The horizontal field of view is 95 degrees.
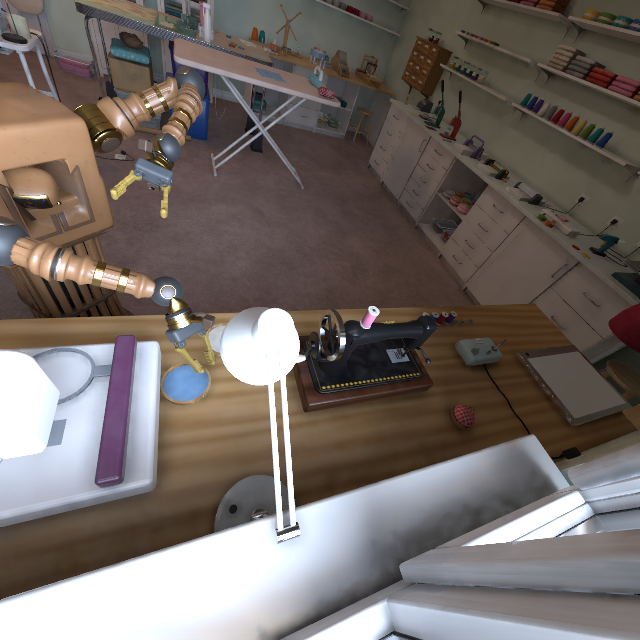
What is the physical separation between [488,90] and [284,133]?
105.05 inches

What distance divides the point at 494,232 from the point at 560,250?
57.5 cm

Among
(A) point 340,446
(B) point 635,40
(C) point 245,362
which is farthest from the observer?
(B) point 635,40

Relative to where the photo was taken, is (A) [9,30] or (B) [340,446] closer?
(B) [340,446]

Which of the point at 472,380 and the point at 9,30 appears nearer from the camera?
the point at 472,380

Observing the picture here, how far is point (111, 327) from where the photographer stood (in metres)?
0.799

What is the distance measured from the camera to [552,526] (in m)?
0.428

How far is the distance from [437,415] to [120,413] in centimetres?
85.4

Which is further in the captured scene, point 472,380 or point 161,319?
point 472,380

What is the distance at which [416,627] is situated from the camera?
1.003 ft

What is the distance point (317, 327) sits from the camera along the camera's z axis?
101.6 cm

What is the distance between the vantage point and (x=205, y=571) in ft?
1.198

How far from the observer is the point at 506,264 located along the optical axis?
8.211ft

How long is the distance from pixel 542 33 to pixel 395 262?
250.1 centimetres

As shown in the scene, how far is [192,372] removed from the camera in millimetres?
782

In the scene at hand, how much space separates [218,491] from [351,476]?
0.317 m

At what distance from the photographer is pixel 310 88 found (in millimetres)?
2748

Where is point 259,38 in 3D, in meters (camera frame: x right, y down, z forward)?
(-0.843, -3.924, 4.044)

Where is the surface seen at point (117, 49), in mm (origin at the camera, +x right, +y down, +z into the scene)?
(-1868, -2495, 2676)

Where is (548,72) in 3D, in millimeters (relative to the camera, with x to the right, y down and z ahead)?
(2080, -2253, 2641)

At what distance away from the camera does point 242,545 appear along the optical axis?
1.284 ft

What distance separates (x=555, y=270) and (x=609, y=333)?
1.796ft

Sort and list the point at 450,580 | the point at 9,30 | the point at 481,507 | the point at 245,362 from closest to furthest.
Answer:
the point at 450,580
the point at 245,362
the point at 481,507
the point at 9,30
